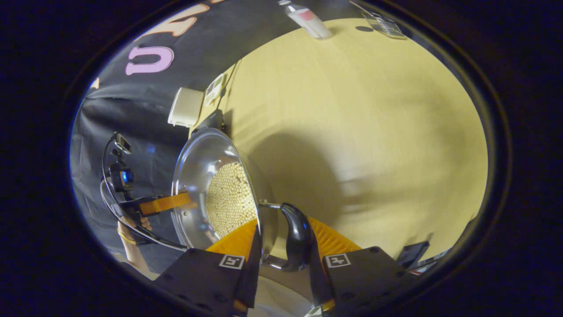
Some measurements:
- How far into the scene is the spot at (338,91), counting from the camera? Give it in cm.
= 21.8
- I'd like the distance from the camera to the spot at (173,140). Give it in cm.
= 79.4
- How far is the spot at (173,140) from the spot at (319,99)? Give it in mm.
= 1024
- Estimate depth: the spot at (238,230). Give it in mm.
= 110
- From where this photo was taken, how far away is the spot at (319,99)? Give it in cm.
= 24.1
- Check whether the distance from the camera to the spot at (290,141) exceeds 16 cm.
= yep
